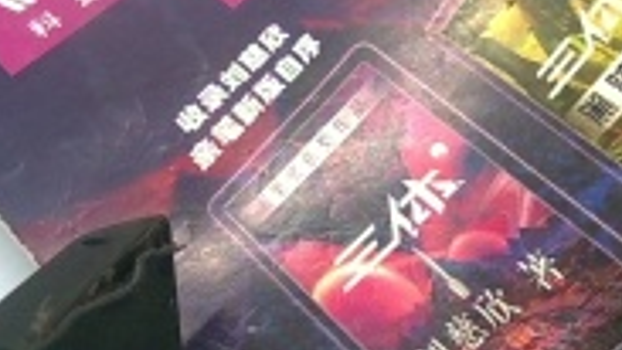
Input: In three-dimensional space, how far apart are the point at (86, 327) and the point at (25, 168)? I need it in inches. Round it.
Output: Around 2 in.
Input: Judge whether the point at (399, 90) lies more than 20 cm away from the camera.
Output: No.
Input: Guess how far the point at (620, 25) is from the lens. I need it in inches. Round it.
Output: About 4 in from the camera.
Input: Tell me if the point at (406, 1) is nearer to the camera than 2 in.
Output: No.
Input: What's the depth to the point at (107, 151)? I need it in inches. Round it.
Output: Roughly 4 in.
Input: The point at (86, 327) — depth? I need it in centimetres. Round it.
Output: 7 cm or so.
